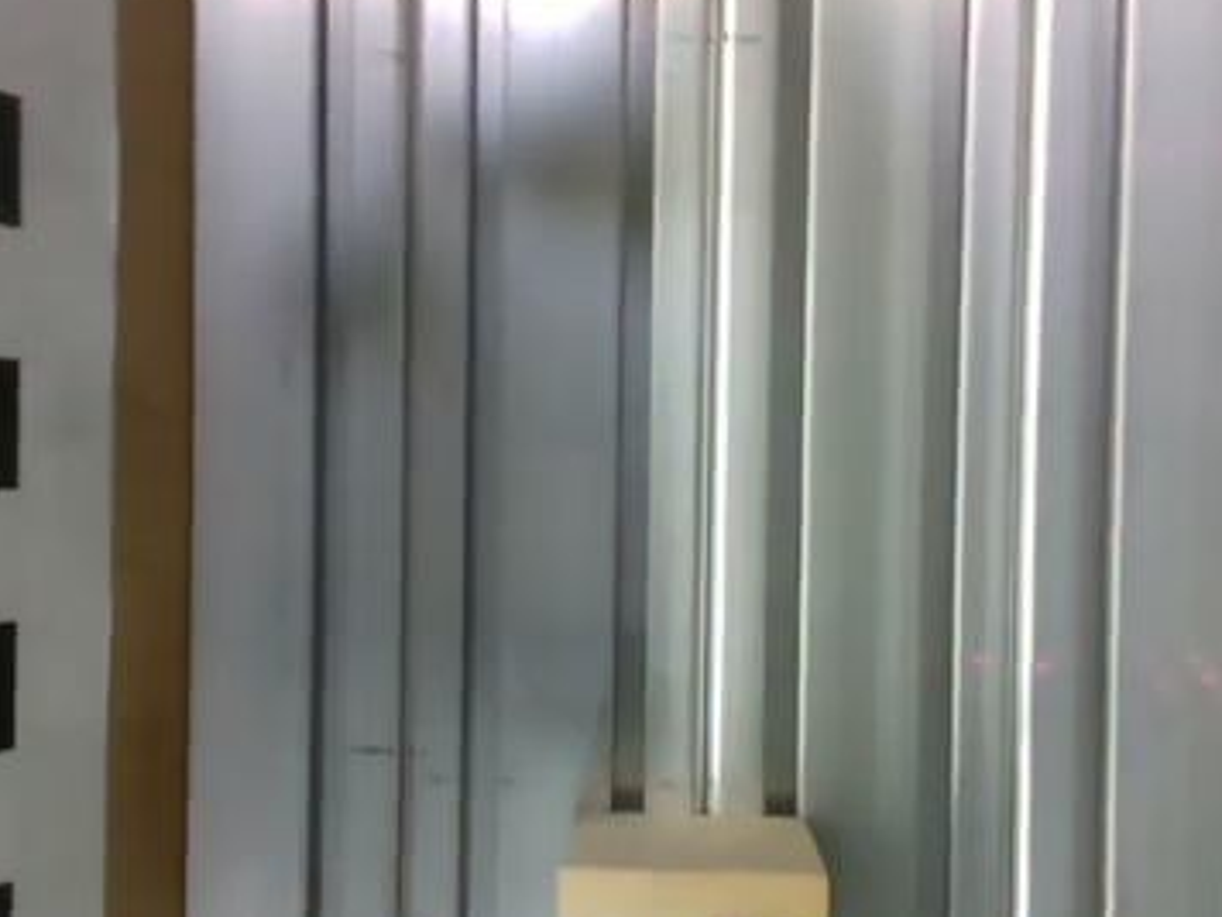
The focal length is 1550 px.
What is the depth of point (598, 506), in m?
0.403
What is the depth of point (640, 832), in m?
0.384
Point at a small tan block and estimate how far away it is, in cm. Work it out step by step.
Pixel: (671, 880)
Endpoints: (561, 911), (825, 911)
Size in the image = 825 - 561 = 264 px
Physical size ≈ 5.8 cm
Depth = focal length · physical size / size in the image = 1550 · 5.8 / 264 = 34.1 cm
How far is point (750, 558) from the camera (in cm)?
40.2
